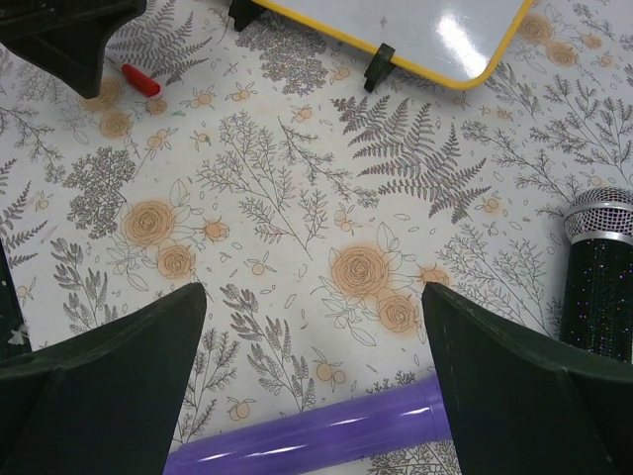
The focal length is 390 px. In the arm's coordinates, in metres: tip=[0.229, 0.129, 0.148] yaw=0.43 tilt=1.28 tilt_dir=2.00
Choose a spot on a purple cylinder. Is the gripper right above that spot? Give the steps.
Purple cylinder: at (406, 416)
Where the gripper would land: (313, 345)
Error right in the picture ≈ 0.053 m
Error up in the picture ≈ -0.045 m
Picture right, in the arm's axes = (cos(yaw), sin(yaw)) = (cos(0.43), sin(0.43)) = (0.909, 0.417)
Picture up, in the arm's axes = (-sin(yaw), cos(yaw)) = (-0.417, 0.909)
Move = error right * picture right + error up * picture up = 0.053 * (0.909, 0.417) + (-0.045) * (-0.417, 0.909) = (0.067, -0.019) m
Goal = tip + move = (0.229, 0.129) + (0.067, -0.019) = (0.296, 0.110) m
Distance to move = sqrt(0.067^2 + (-0.019)^2) = 0.070 m
Lined up (within 0.02 m)? 0.070 >= 0.02, so no
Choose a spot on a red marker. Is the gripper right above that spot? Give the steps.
Red marker: at (141, 81)
Where the gripper would land: (313, 345)
Error right in the picture ≈ -0.159 m
Error up in the picture ≈ 0.229 m
Picture right, in the arm's axes = (cos(yaw), sin(yaw)) = (cos(0.43), sin(0.43)) = (0.909, 0.417)
Picture up, in the arm's axes = (-sin(yaw), cos(yaw)) = (-0.417, 0.909)
Move = error right * picture right + error up * picture up = -0.159 * (0.909, 0.417) + 0.229 * (-0.417, 0.909) = (-0.240, 0.142) m
Goal = tip + move = (0.229, 0.129) + (-0.240, 0.142) = (-0.011, 0.271) m
Distance to move = sqrt((-0.240)^2 + 0.142^2) = 0.279 m
Lined up (within 0.02 m)? 0.279 >= 0.02, so no
